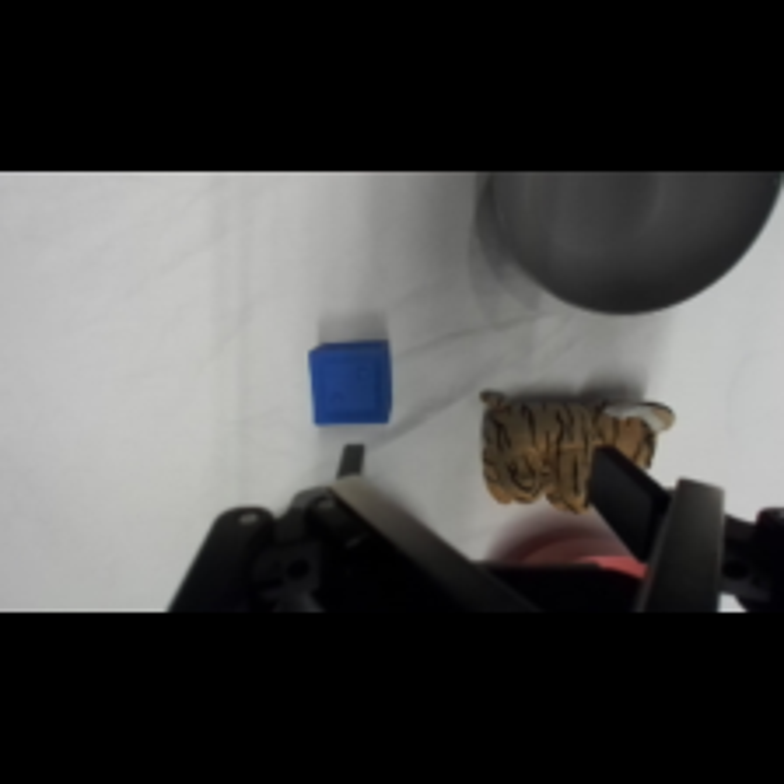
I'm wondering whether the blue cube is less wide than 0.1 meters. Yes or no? Yes.
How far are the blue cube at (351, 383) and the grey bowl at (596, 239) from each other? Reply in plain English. I'd say 0.215 meters.
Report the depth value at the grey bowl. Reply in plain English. 0.321 meters from the camera.
